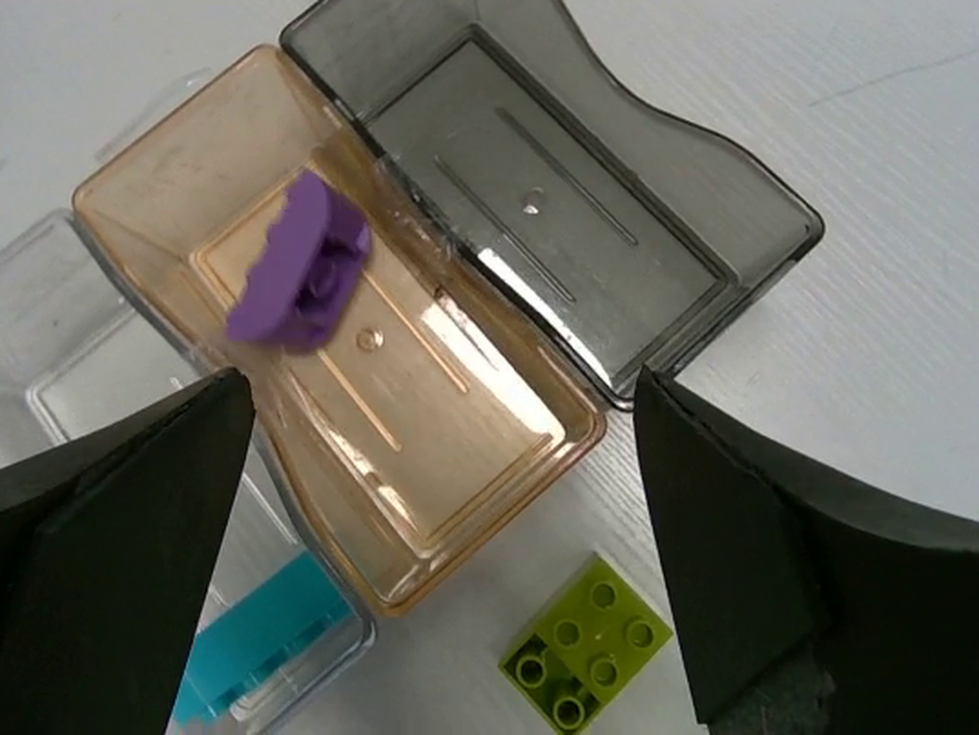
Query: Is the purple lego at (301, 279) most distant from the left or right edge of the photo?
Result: Right.
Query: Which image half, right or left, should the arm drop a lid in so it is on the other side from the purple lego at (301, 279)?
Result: Right.
